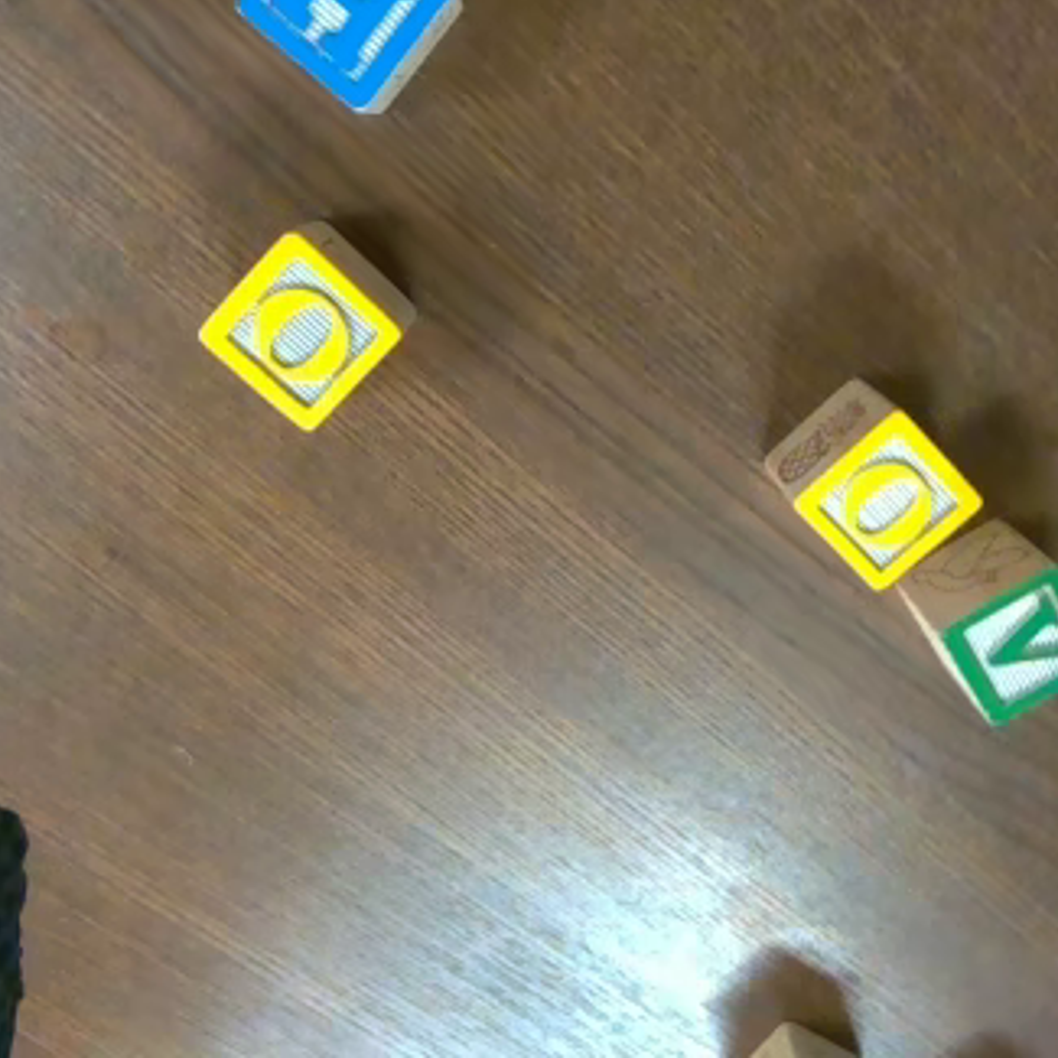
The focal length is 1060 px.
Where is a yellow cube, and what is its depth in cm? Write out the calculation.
Pixel: (890, 499)
Endpoints: (810, 416), (930, 549)
Apparent size = √((930 − 810)² + (549 − 416)²) = 179 px
Physical size ≈ 4.0 cm
Depth = focal length × physical size / apparent size = 1060 × 4.0 / 179 = 23.7 cm
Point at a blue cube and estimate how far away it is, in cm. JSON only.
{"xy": [349, 1], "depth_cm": 19.4}
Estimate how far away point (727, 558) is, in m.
0.261
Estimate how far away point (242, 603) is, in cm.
26.4
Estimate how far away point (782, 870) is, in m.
0.290
